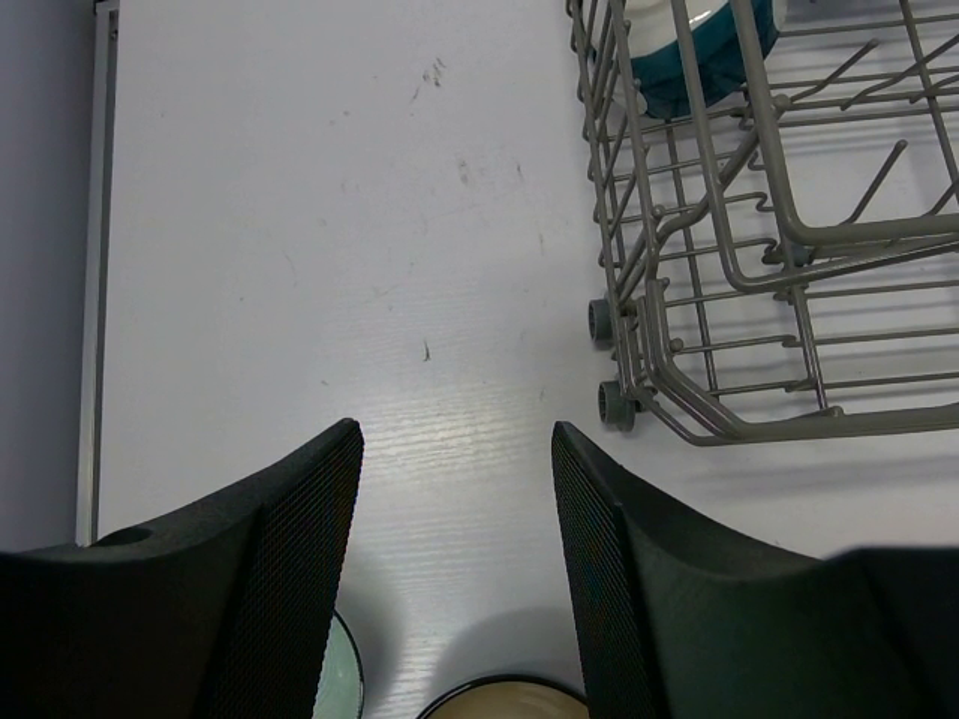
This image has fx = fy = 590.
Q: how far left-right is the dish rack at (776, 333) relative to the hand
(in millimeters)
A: right 195
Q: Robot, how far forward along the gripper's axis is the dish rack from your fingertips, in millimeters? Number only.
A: 173
